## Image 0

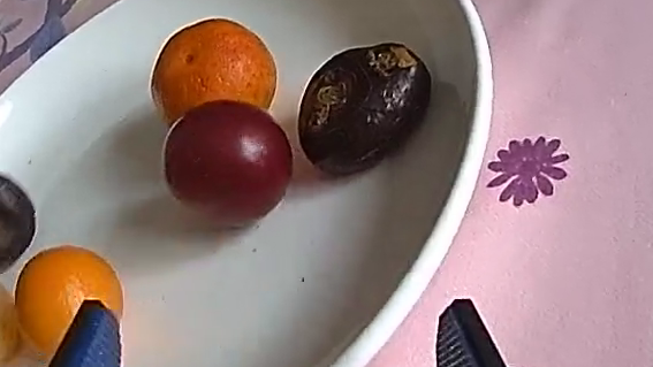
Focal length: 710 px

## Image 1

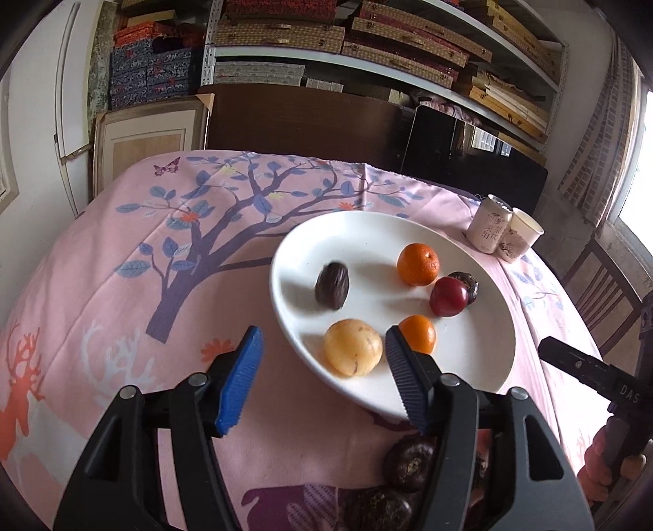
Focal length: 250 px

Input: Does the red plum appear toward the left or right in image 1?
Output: right
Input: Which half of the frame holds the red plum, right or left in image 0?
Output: left
